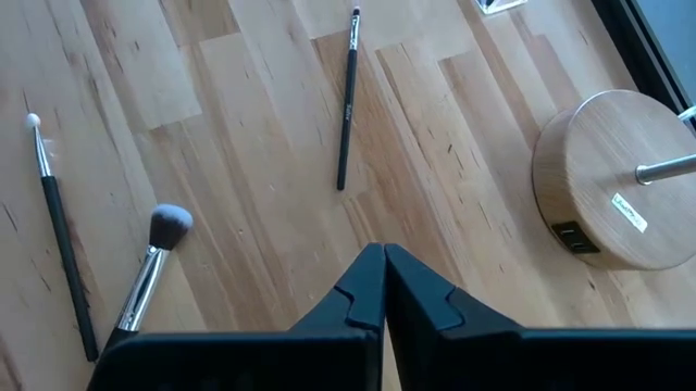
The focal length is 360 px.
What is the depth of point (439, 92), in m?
0.275
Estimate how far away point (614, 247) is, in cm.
24.6
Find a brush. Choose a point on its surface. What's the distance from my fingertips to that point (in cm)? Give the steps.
Where the fingertips would meet: pixel (389, 256), depth ≈ 10.9 cm
Brush: pixel (33, 123), depth ≈ 20.5 cm
Ahead = object depth − fingertip depth = 20.5 − 10.9 = 9.6 cm
Right of the fingertips ≈ -19.8 cm
Down from the fingertips ≈ -6.1 cm
Straight-line distance = √(ahead² + right² + down²) = √(9.6² + (-19.8)² + (-6.1)²) = 22.8 cm
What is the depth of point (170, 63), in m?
0.231
